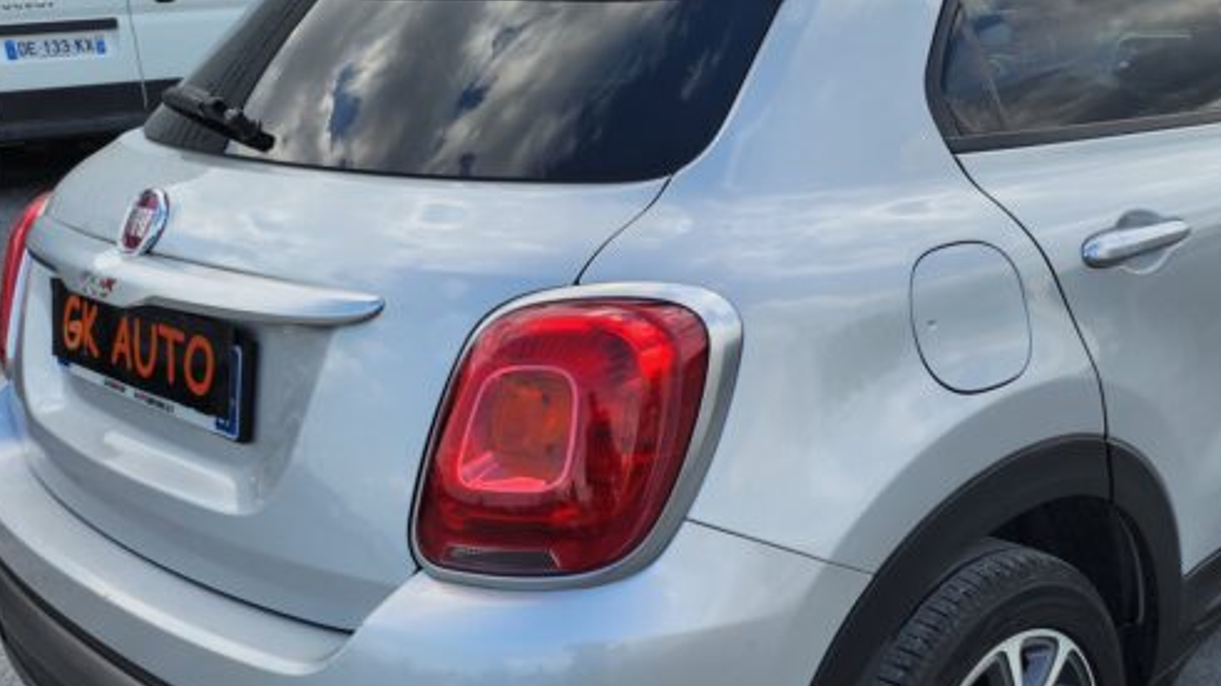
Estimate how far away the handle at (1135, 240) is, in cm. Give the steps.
Edges: (1081, 259), (1190, 225)
Physical size ≈ 14.2 cm
Apparent size = √((1190 - 1081)² + (259 - 225)²) = 114 px
Focal length ≈ 1380 px
Depth = focal length × physical size / apparent size = 1380 × 14.2 / 114 = 171.9 cm
